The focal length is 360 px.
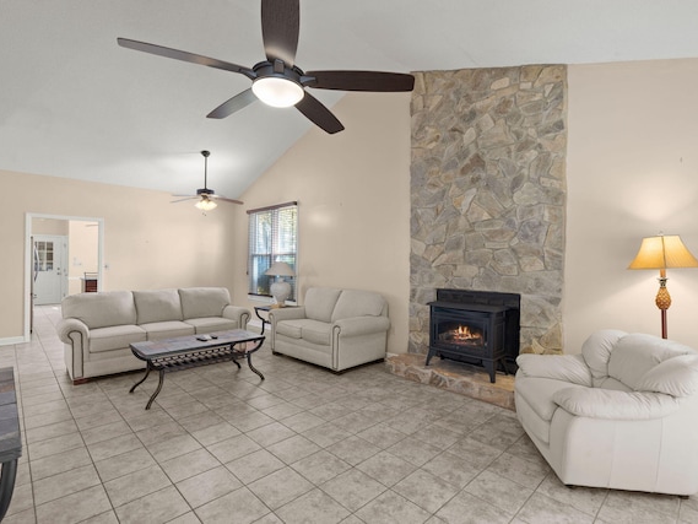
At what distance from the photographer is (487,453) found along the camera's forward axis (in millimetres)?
2516

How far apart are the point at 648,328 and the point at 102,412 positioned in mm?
4721

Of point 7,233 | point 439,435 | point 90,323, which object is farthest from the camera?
point 7,233

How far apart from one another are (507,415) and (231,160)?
5669 mm

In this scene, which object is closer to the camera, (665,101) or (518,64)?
(665,101)

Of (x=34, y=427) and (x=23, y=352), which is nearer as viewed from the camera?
(x=34, y=427)

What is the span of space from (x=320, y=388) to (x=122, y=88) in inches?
166

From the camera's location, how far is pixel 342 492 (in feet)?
6.85

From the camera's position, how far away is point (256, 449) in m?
2.56

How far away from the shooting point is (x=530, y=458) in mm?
2454

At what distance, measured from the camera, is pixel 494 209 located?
385 centimetres

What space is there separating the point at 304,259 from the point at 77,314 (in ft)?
10.2

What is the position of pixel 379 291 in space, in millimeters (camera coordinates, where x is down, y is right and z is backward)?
(407, 428, -4961)

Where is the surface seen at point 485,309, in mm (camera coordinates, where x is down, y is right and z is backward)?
(477, 1359, -3564)

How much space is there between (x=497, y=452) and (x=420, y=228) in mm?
2622

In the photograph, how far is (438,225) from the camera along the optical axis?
4.32m

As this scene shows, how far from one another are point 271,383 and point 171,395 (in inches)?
38.4

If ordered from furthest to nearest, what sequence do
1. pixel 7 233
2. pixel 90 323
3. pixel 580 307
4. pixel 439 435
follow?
pixel 7 233, pixel 90 323, pixel 580 307, pixel 439 435

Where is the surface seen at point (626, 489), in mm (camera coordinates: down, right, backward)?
(1310, 1601, -2049)

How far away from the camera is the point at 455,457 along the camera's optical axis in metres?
2.47

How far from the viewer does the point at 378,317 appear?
464 cm

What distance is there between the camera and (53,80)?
4.09 m

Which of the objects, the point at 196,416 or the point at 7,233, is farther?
the point at 7,233
